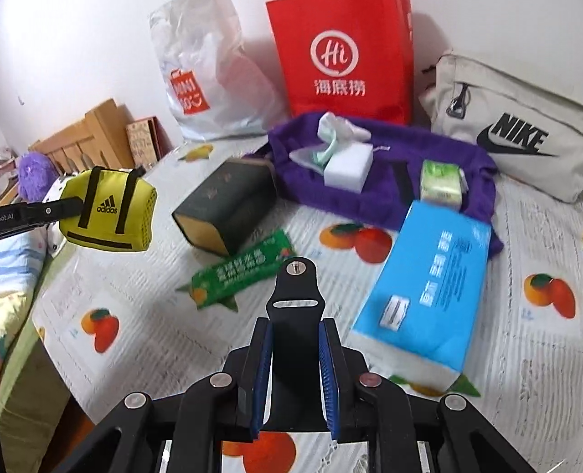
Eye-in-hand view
Order the white Miniso bag at pixel (208,78) and the green sachet pack at pixel (244,273) by distance to the camera: which is closest? Return JSON.

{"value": "green sachet pack"}

Order the white sponge at pixel (347,169) and the dark box at pixel (226,210) by distance to the camera: which is closest? Return JSON.

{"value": "dark box"}

Order the Nike pouch at pixel (518,141) and the red Hi bag at pixel (340,50) by distance to the camera: which is closest? Return JSON.

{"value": "Nike pouch"}

Order the green tissue pack at pixel (440,182) and the spot at pixel (331,155) by distance to the camera: which is closest? Return JSON.

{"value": "green tissue pack at pixel (440,182)"}

Order the purple cloth at pixel (381,173) and the spot at pixel (169,280) by distance to the camera: which is closest? Return JSON.

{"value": "spot at pixel (169,280)"}

Order the blue tissue pack at pixel (426,287) and the spot at pixel (243,148) by distance to the camera: which is closest? Return JSON.

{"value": "blue tissue pack at pixel (426,287)"}

How far does the spot at pixel (81,243) lie from the point of view of this shot, in cm? Return JSON.

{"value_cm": 21}

